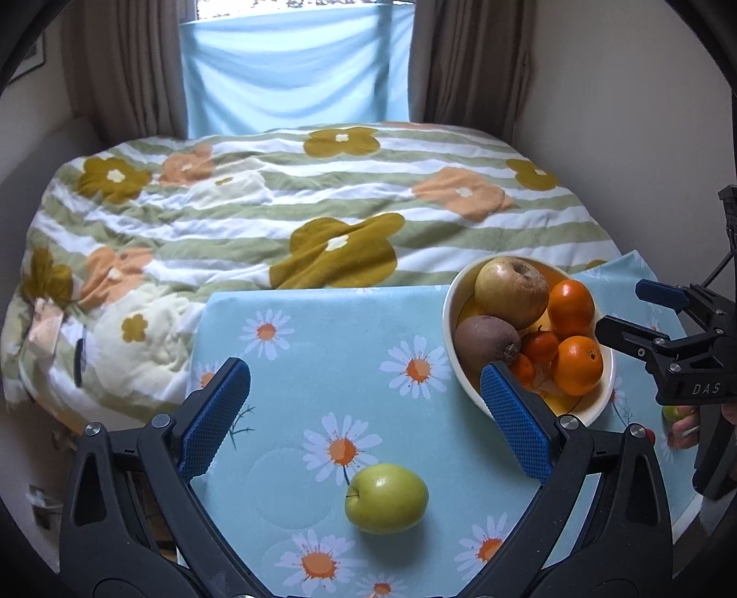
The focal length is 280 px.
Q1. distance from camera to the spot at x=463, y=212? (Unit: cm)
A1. 67.0 cm

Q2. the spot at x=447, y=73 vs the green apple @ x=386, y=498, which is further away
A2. The spot at x=447, y=73

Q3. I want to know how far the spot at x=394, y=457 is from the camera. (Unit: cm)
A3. 19.0 cm

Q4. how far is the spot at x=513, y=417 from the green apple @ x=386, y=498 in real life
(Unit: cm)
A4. 10.5 cm

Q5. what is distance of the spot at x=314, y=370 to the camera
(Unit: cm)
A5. 23.7 cm

